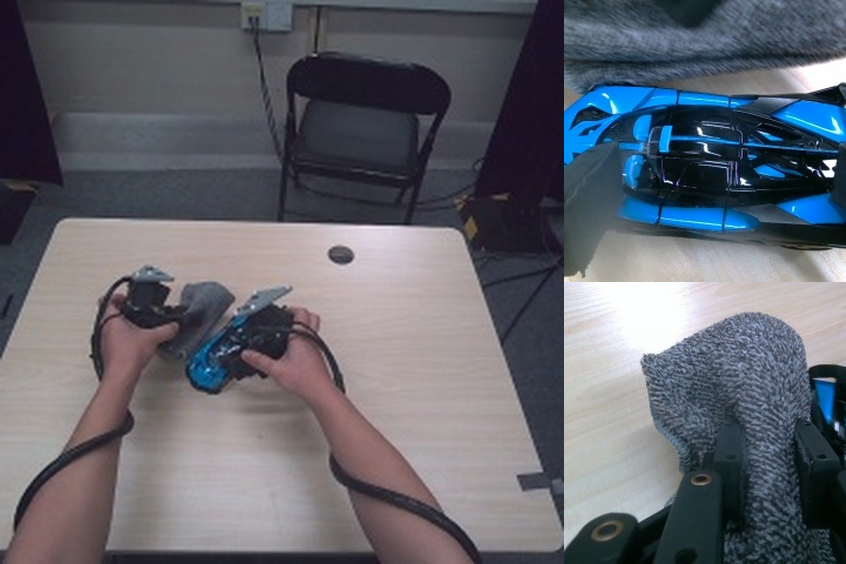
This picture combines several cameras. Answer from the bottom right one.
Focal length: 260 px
What depth would a depth sensor at the camera report for the spot at pixel <813, 330>?
1) 0.119 m 2) 0.231 m
Answer: 2) 0.231 m
Does the spot at pixel <800, 412> lie farther from the camera than the spot at pixel <585, 320>?
1) No 2) Yes
Answer: 1) No
At what distance from the camera does the spot at pixel <643, 528> appear?
1) 0.112 m 2) 0.036 m 3) 0.021 m 4) 0.064 m
Answer: 4) 0.064 m
Pick the nearer of the spot at pixel <800, 522> and the spot at pixel <588, 295>.
1) the spot at pixel <588, 295> 2) the spot at pixel <800, 522>
Answer: 2) the spot at pixel <800, 522>
Camera distance of the spot at pixel <711, 302>?
1) 0.910 m 2) 0.372 m 3) 0.582 m 4) 0.238 m
Answer: 4) 0.238 m
Can you estimate how far the spot at pixel <585, 320> is from the spot at pixel <800, 412>?
1) 0.403 m 2) 0.190 m
Answer: 2) 0.190 m
